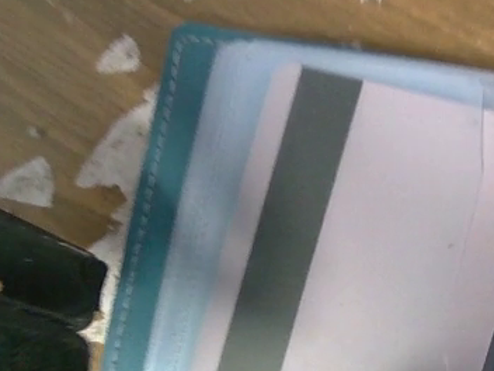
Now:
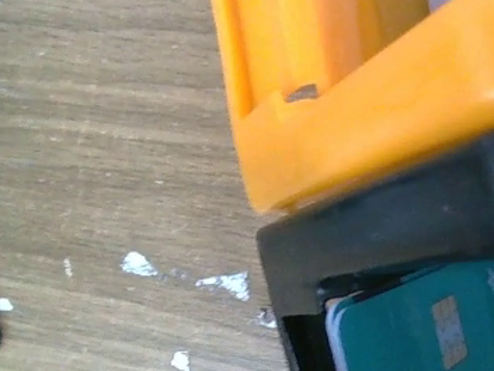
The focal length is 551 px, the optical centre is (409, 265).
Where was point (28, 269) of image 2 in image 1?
out of view
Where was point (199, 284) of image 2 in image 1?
out of view
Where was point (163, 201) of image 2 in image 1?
out of view
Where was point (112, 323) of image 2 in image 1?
out of view
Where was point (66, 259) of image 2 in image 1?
out of view
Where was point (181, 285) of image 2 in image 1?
out of view
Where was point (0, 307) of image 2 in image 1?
out of view
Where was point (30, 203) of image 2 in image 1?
out of view
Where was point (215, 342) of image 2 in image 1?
out of view
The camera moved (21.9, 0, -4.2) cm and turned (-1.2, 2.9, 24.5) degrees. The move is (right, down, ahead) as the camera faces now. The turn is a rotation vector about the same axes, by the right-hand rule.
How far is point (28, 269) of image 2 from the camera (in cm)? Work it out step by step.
Same point in image 1: out of view, so can't triangulate
Estimated depth ~ 13.6 cm
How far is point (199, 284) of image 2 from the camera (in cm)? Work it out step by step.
Same point in image 1: out of view, so can't triangulate
Estimated depth ~ 12.9 cm
